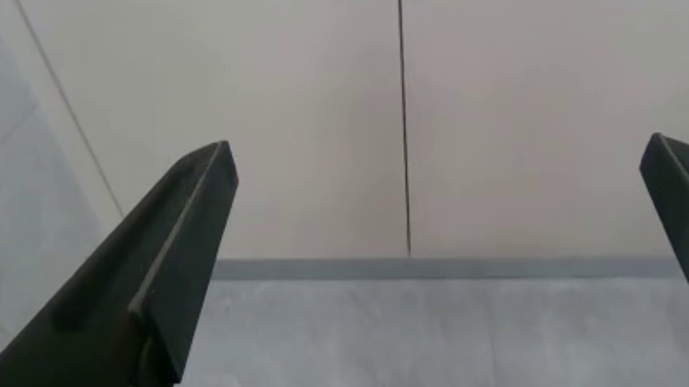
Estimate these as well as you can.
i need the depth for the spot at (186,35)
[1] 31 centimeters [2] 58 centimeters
[2] 58 centimeters
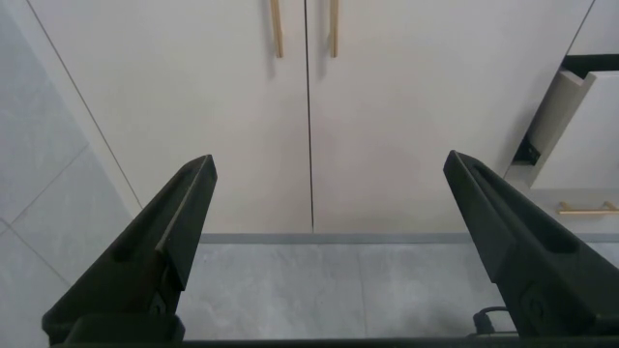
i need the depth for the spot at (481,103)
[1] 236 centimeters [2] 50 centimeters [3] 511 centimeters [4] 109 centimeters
[2] 50 centimeters
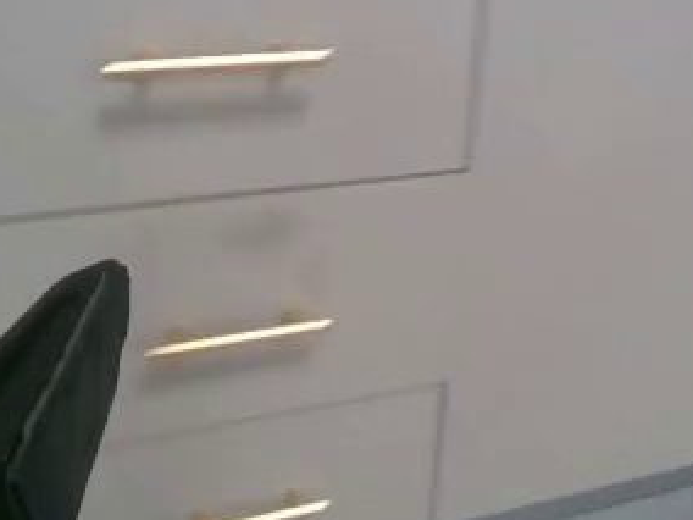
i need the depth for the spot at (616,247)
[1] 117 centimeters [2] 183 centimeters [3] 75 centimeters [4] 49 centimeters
[3] 75 centimeters
